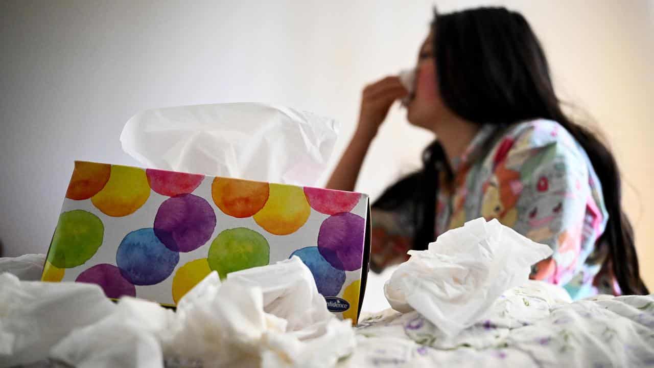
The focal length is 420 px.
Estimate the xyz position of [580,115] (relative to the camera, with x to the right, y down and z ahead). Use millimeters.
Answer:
(729, -198, 1220)

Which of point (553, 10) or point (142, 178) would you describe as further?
point (553, 10)

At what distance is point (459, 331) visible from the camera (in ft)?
0.82

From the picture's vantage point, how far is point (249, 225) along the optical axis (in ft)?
1.14

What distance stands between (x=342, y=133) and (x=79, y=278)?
884mm

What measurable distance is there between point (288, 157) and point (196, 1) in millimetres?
503

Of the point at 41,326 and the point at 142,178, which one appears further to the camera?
the point at 142,178

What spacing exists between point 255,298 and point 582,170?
0.65 metres

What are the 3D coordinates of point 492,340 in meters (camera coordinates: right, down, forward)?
(0.10, 0.09, 0.24)

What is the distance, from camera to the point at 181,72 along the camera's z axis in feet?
2.44

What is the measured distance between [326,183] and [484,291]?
2.72 feet

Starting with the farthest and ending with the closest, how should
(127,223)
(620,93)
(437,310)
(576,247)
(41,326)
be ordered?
(620,93), (576,247), (127,223), (437,310), (41,326)

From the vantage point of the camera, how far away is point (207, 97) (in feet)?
2.58

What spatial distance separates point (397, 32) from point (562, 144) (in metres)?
0.71

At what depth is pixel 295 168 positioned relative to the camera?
1.53 ft

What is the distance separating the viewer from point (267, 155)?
456mm

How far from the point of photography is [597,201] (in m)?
0.75

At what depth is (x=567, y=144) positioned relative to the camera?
70 cm

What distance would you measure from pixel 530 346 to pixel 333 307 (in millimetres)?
153

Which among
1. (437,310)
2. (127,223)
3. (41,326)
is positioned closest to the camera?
(41,326)

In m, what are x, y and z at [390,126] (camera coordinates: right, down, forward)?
(0.19, -0.17, 1.24)

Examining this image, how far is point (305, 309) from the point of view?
0.27 m

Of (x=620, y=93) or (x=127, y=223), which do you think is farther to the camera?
(x=620, y=93)
